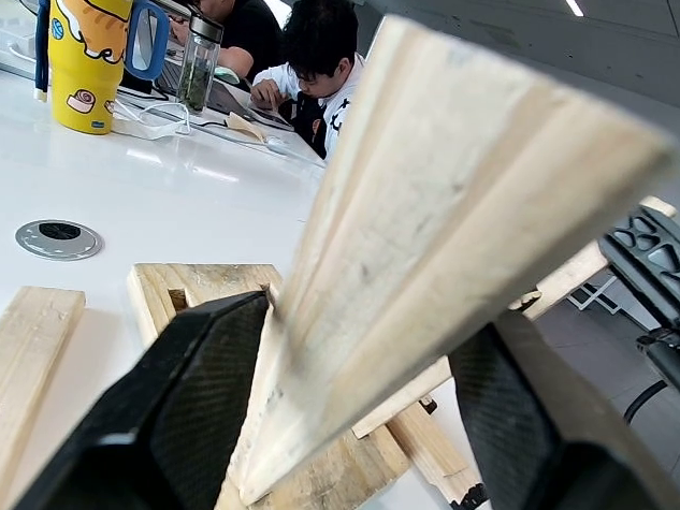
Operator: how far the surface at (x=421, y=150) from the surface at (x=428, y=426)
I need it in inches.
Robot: Approx. 10in
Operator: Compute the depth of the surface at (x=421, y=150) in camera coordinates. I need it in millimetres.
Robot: Approx. 64mm
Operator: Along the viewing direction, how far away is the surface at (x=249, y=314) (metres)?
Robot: Approx. 0.09m
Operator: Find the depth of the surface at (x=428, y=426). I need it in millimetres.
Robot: Approx. 245mm
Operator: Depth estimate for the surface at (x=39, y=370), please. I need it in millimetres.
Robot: Approx. 172mm
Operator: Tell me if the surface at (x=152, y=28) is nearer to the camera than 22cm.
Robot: No
